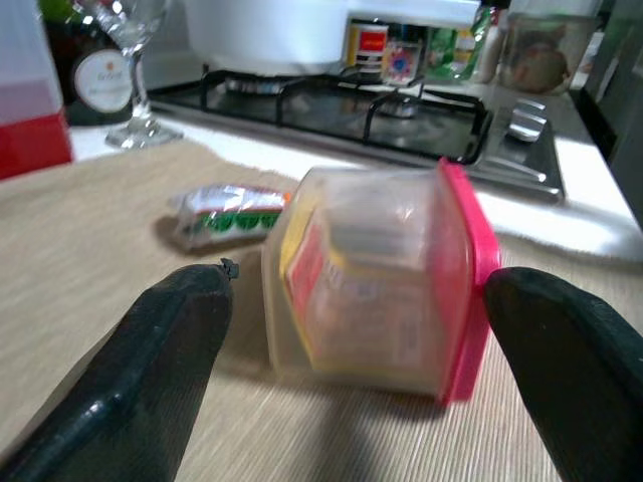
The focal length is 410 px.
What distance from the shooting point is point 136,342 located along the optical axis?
6.2 cm

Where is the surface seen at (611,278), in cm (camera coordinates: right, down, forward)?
(16.0, 2.1, 22.9)

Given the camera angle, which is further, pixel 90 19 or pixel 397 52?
pixel 397 52

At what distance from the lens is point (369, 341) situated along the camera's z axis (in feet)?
0.473

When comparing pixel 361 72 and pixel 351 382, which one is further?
pixel 361 72

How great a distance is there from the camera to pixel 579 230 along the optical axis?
28.5 centimetres

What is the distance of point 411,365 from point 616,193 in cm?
32.5

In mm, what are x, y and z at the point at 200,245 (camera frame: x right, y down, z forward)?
(-66, 2, 215)

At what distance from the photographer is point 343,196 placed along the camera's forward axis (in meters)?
0.174

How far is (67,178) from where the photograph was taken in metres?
0.253

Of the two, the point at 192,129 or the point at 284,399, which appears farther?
the point at 192,129

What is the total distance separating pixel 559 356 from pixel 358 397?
8.6cm

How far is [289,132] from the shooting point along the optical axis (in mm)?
393

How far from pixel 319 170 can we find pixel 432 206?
57 mm

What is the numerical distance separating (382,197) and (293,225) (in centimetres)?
4.0

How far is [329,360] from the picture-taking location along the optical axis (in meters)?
0.145

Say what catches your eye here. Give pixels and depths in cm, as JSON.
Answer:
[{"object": "small printed wrapper packet", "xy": [227, 210], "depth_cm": 21.2}]

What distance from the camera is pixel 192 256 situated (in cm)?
21.0
